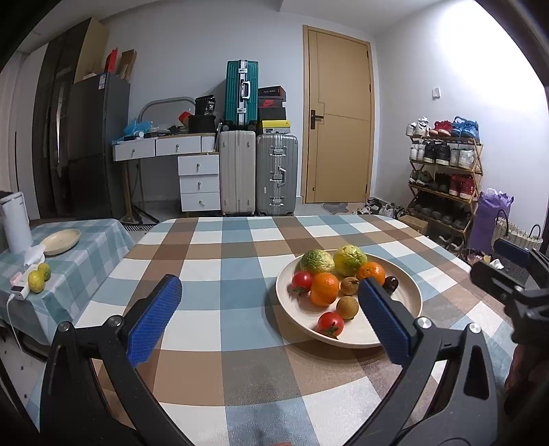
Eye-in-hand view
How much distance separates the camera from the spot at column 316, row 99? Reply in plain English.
The distance between the camera and the spot at column 316, row 99 comes out to 2.07 meters.
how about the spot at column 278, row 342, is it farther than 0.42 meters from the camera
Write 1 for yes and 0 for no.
0
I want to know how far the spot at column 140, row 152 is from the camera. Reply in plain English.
As far as I can tell, the spot at column 140, row 152 is 1.47 meters from the camera.
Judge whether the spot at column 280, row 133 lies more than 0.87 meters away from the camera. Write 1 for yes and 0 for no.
1
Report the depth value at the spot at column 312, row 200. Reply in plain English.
The spot at column 312, row 200 lies at roughly 2.46 meters from the camera.
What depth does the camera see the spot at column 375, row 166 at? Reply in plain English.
The spot at column 375, row 166 has a depth from the camera of 2.43 meters.
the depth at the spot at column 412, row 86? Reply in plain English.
The distance between the camera and the spot at column 412, row 86 comes out to 1.55 meters.
